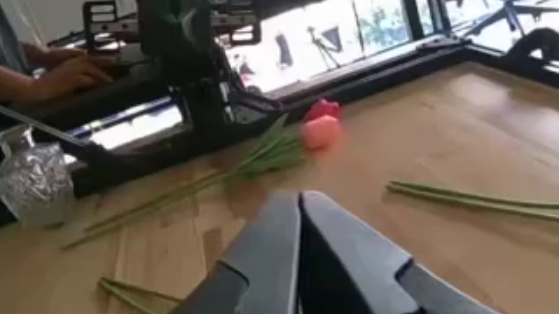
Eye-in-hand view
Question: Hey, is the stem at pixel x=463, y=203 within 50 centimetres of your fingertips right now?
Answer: Yes

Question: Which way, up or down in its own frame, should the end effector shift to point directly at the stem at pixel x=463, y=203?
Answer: Down

